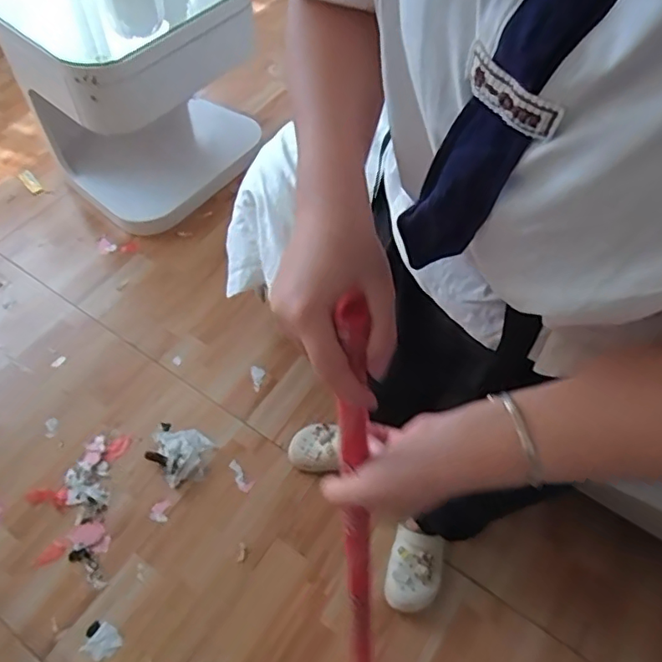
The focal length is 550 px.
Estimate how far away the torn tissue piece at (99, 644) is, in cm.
106.0
